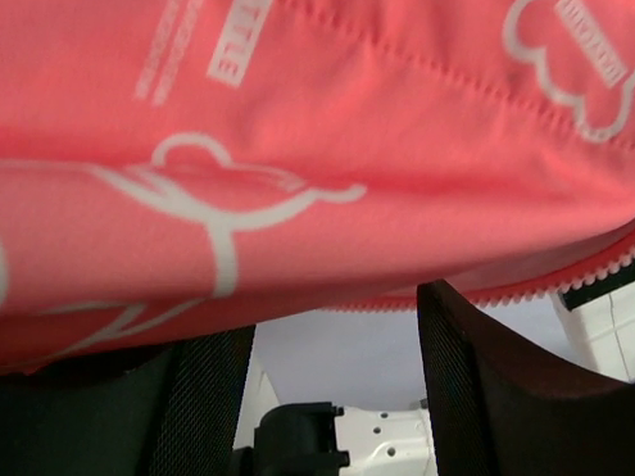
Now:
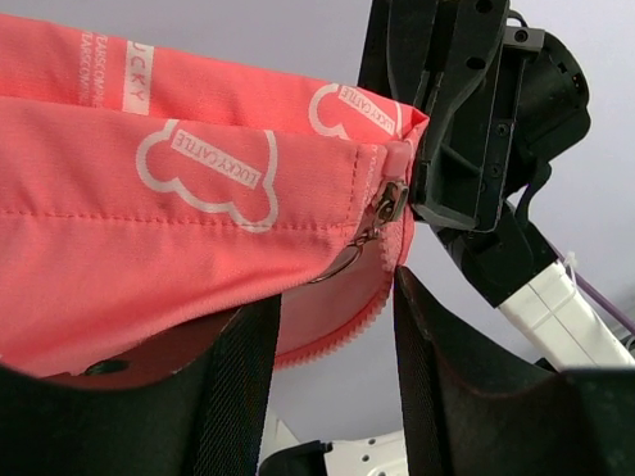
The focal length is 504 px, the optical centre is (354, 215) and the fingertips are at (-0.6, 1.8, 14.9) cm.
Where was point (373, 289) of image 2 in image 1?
[616, 240]
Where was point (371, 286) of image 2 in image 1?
[619, 237]
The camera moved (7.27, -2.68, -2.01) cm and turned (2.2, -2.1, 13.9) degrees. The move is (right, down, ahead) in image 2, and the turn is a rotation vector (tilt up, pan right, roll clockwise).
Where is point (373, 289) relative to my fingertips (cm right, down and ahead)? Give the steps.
Match in image 1: (616, 240)
Lens distortion: small
Without the rotation = (616, 240) rotated by (-2.2, 2.1, -13.9) degrees = (640, 193)
Disparity in x = 640 − 373 = 267 px
Pixels from centre = 640 − 354 = 286 px
Depth = (focal length × move right − pixels from centre × move ahead) ÷ disparity = (504 × 7.27 − 286 × (-2.01)) ÷ 267 = (3664.08 − (-574.86)) ÷ 267 = 4238.94 ÷ 267 = 15.9 cm
Right of the camera = (x − centre x) × depth ÷ focal length = (373 − 354) × 15.9 ÷ 504 = 0.6 cm
Down from the camera = (y − centre y) × depth ÷ focal length = (289 − 215) × 15.9 ÷ 504 = 2.3 cm
Offset = (right, down, depth) − fingertips = (0.6, 2.3, 15.9) − (-0.6, 1.8, 14.9) = (1.2, 0.5, 1.0) cm
Between the fingers? maybe
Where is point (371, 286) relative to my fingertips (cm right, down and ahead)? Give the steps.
Match in image 1: (619, 237)
Lens distortion: small
Without the rotation = (619, 237) rotated by (-2.2, 2.1, -13.9) degrees = (643, 189)
Disparity in x = 643 − 371 = 272 px
Pixels from centre = 643 − 354 = 289 px
Depth = (focal length × move right − pixels from centre × move ahead) ÷ disparity = (504 × 7.27 − 289 × (-2.01)) ÷ 272 = (3664.08 − (-580.89)) ÷ 272 = 4244.97 ÷ 272 = 15.6 cm
Right of the camera = (x − centre x) × depth ÷ focal length = (371 − 354) × 15.6 ÷ 504 = 0.5 cm
Down from the camera = (y − centre y) × depth ÷ focal length = (286 − 215) × 15.6 ÷ 504 = 2.2 cm
Offset = (right, down, depth) − fingertips = (0.5, 2.2, 15.6) − (-0.6, 1.8, 14.9) = (1.1, 0.4, 0.7) cm
Between the fingers? yes
